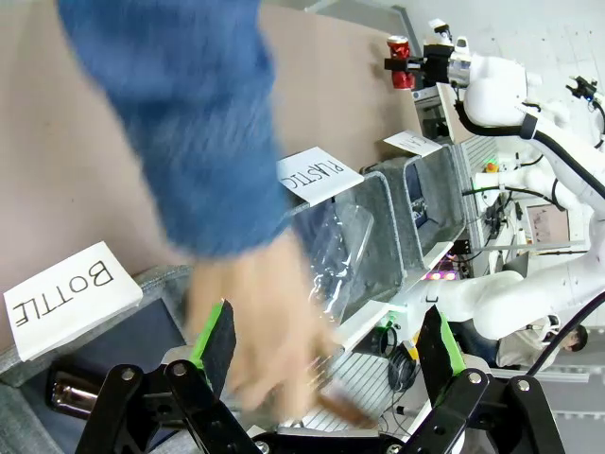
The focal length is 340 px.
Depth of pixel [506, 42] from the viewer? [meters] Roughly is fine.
Pixel [506, 42] sits about 2.35 m away.

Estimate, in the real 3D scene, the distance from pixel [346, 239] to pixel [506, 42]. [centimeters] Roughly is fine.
It's about 300 cm.

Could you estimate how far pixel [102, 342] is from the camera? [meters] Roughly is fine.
About 0.32 m.

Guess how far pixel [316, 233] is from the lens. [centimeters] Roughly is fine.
It's roughly 56 cm from the lens.

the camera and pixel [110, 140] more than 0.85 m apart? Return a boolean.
false

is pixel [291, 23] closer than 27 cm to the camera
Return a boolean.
false

